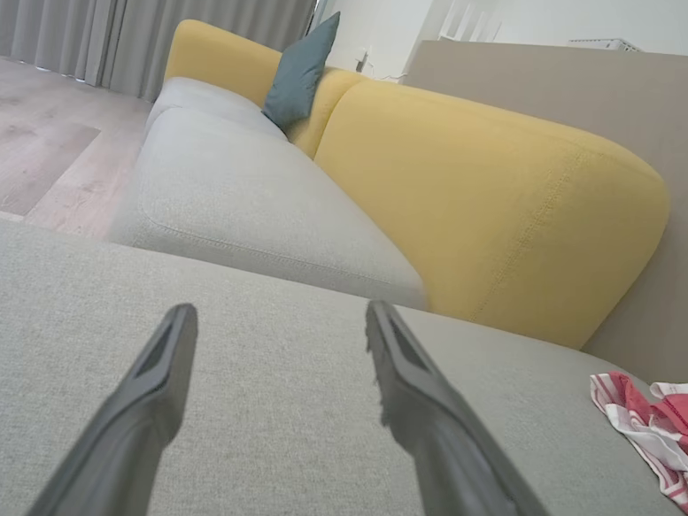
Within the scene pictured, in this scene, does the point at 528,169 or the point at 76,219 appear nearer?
the point at 528,169

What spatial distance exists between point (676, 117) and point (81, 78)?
3.566 meters

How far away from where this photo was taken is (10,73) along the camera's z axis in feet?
8.060

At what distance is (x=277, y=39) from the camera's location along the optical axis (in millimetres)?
3456

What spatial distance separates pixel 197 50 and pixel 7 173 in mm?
1640

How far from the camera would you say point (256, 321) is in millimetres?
386

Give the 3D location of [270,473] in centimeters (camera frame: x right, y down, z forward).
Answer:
(-4.3, 12.8, 24.7)

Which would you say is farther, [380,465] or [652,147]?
[652,147]

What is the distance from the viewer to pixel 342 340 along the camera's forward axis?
41.6 cm

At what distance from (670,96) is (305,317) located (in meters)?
0.916

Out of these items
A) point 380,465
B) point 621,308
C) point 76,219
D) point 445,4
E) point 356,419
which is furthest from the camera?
point 445,4

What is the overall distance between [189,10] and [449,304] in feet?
10.904

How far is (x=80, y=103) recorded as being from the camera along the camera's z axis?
2.438 metres

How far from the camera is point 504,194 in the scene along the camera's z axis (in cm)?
80.3

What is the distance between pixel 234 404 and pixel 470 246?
0.642 meters

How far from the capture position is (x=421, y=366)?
8.7 cm

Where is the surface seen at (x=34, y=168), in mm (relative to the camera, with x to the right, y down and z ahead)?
(-1074, -317, 1370)

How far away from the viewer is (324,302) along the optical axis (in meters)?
0.500

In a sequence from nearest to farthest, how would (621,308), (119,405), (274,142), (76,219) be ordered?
(119,405)
(621,308)
(76,219)
(274,142)

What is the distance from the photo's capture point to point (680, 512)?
39.8cm

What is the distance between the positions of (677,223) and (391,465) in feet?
2.706

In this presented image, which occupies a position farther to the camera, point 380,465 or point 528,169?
point 528,169

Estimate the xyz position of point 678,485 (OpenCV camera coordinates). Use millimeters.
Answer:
(302, 206, 414)
